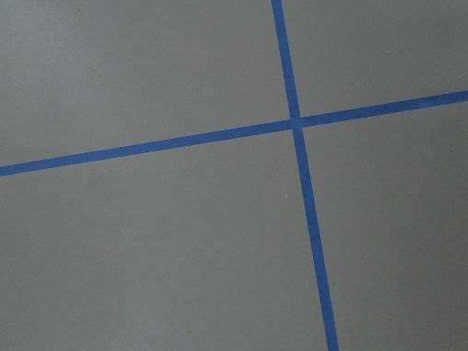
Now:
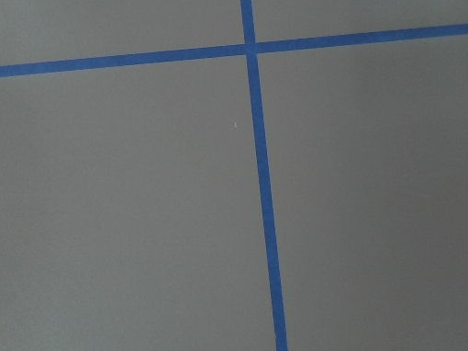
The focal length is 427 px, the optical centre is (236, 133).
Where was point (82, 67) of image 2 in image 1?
[148, 150]
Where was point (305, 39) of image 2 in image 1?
[347, 111]
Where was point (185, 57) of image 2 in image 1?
[237, 135]
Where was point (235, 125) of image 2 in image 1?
[286, 195]
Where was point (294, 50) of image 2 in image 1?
[337, 122]
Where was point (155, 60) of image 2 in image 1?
[210, 139]
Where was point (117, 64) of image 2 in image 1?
[177, 145]
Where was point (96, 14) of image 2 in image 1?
[158, 102]
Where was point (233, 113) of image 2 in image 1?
[283, 184]
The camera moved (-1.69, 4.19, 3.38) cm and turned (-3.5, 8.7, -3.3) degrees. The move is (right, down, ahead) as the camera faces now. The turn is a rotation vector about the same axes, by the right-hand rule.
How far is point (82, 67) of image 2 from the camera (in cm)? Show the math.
Same point in image 1: (148, 150)
Lens distortion: small
With the camera's turn undone = (148, 150) rotated by (3.5, -8.7, 3.3) degrees = (78, 117)
Parallax in y = 117 - 67 = 50 px
Pixels from centre = 117 - 133 = -16 px
Depth = (focal length × move down - pixels from centre × move ahead) / parallax = (427 × 4.19 - (-16) × 3.38) / 50 = (1789.13 - (-54.08)) / 50 = 1843.21 / 50 = 36.9 cm
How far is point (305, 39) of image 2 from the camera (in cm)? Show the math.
Same point in image 1: (347, 111)
Lens distortion: small
With the camera's turn undone = (347, 111) rotated by (3.5, -8.7, 3.3) degrees = (282, 90)
Parallax in y = 90 - 39 = 51 px
Pixels from centre = 90 - 133 = -43 px
Depth = (focal length × move down - pixels from centre × move ahead) / parallax = (427 × 4.19 - (-43) × 3.38) / 51 = (1789.13 - (-145.34)) / 51 = 1934.47 / 51 = 37.9 cm
